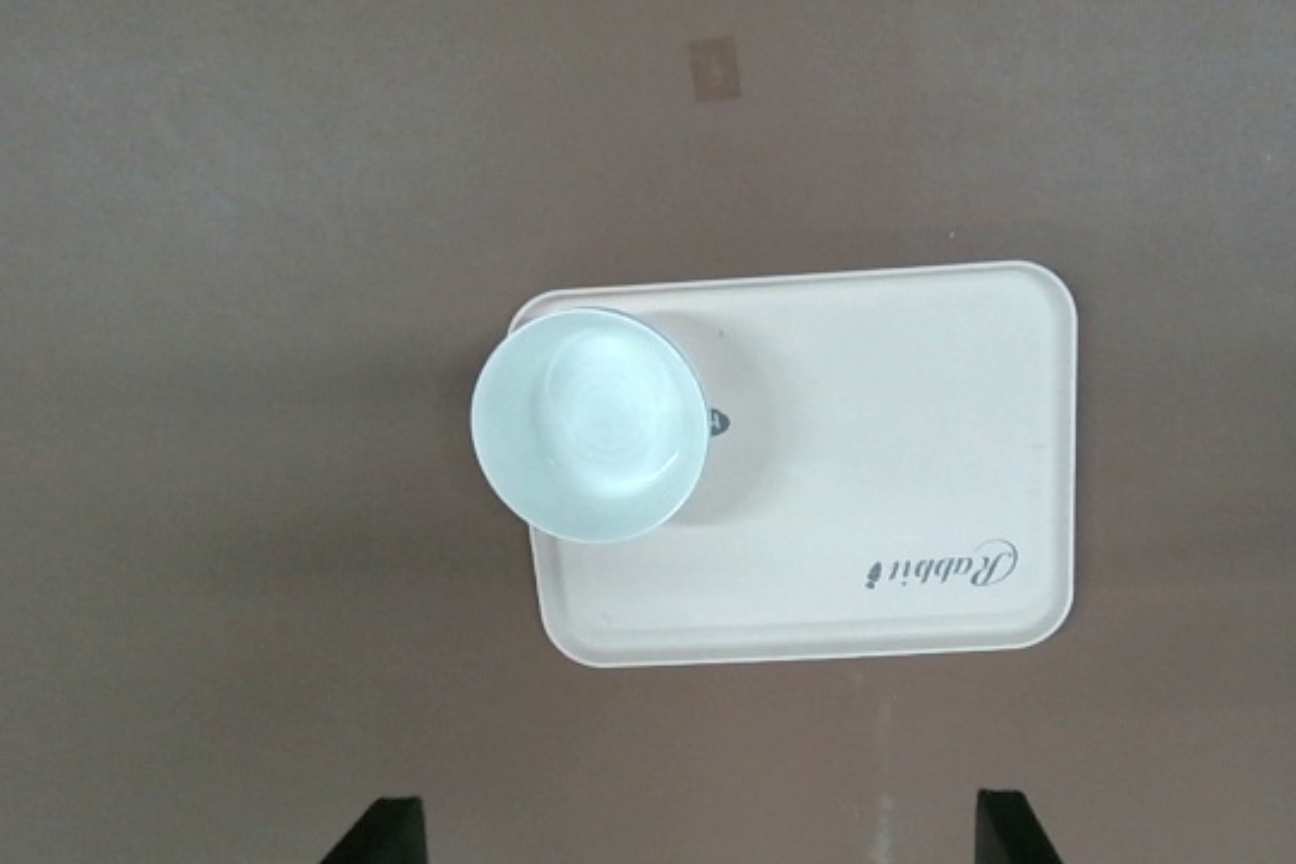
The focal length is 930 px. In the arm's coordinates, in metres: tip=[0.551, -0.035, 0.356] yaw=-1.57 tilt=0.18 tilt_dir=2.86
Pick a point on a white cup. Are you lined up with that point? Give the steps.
White cup: pixel (595, 420)
Where the gripper would land: (779, 401)
Offset right in the picture ~ -0.099 m
Offset up in the picture ~ -0.006 m
Picture right, in the arm's axes = (cos(yaw), sin(yaw)) = (cos(-1.57), sin(-1.57)) = (0.001, -1.000)
Picture up, in the arm's axes = (-sin(yaw), cos(yaw)) = (1.000, 0.001)
Move = offset right * picture right + offset up * picture up = -0.099 * (0.001, -1.000) + (-0.006) * (1.000, 0.001) = (-0.006, 0.099) m
Goal = tip + move = (0.551, -0.035) + (-0.006, 0.099) = (0.545, 0.064) m
Length of the move = sqrt((-0.006)**2 + 0.099**2) = 0.099 m
Lined up (within 0.02 m)? 0.099 >= 0.02, so no
